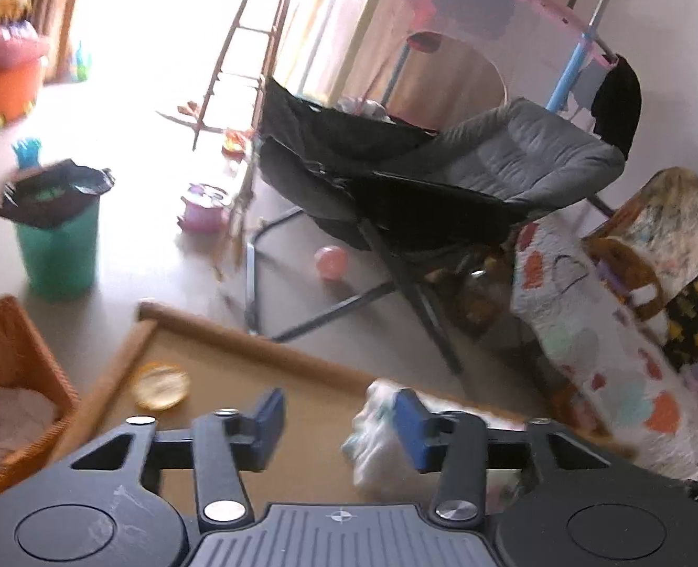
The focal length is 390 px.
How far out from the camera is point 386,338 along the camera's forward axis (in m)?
1.043

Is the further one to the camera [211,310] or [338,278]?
[338,278]

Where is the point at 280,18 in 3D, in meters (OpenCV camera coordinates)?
(-0.288, -1.152, 1.410)

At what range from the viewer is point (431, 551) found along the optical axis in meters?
0.046

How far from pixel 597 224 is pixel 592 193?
3.146ft

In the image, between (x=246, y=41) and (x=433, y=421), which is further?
(x=246, y=41)

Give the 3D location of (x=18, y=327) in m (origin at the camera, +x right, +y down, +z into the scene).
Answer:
(-0.559, 0.066, 0.488)

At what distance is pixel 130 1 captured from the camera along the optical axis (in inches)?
74.00

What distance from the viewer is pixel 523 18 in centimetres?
106.1

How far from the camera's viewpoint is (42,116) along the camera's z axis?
1.443 m

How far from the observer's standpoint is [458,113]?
240.9 centimetres

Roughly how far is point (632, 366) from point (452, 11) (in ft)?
4.290

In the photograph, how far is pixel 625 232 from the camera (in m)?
1.185

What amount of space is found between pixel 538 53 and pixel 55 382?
5.223 feet

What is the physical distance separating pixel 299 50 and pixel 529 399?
193.3 centimetres

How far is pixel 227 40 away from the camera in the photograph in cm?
140.1

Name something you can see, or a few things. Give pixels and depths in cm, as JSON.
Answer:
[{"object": "folded white floral cloth", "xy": [374, 443], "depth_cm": 19.2}, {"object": "black folding chair", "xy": [427, 185], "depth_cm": 65.2}, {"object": "green bin", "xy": [59, 238], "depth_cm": 63.3}, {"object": "yellow round peel", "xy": [161, 386], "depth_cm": 21.3}, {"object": "tan table", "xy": [306, 390], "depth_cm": 25.9}]

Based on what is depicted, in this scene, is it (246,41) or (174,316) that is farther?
(246,41)
